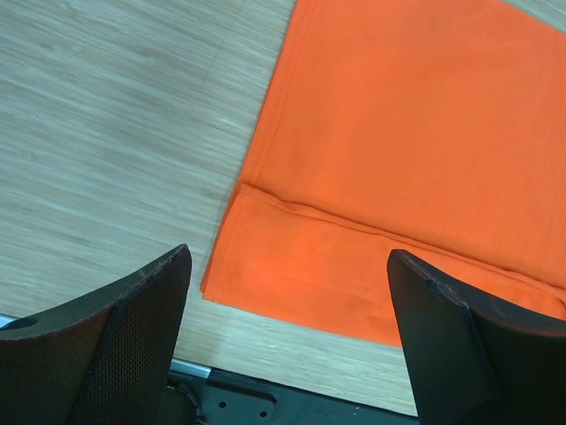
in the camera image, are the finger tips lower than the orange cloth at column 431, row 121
yes

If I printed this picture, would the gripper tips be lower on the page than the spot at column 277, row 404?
no

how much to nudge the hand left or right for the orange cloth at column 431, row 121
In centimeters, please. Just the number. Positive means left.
-12.7

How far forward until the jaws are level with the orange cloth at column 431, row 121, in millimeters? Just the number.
204

